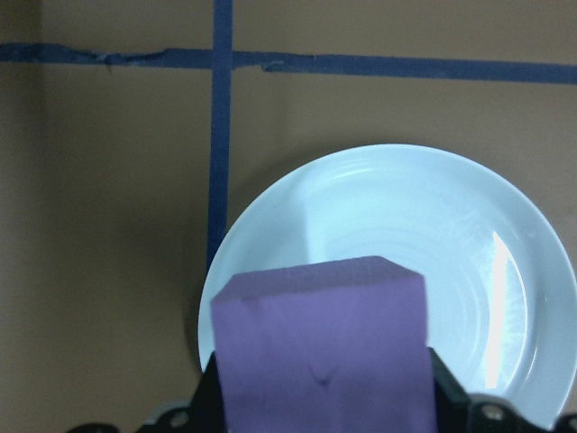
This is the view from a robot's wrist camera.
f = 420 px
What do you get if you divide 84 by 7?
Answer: Dividing 84 by 7 gives 12.
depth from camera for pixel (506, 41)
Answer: 217 millimetres
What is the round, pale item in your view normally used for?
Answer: Serving or holding food.
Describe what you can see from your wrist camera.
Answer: A purple block is close to the camera at the bottom of the view, with black gripper parts on either side of it. Behind it is a round, pale plate on a brown surface. Strips of dark blue tape cross on the surface near the plate.
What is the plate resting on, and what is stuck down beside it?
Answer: The plate is resting on a brown surface, next to a strip of blue tape.
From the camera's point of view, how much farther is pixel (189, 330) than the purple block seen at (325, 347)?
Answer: 106 millimetres
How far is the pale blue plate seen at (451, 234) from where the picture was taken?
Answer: 220 millimetres
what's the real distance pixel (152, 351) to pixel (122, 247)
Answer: 60 millimetres
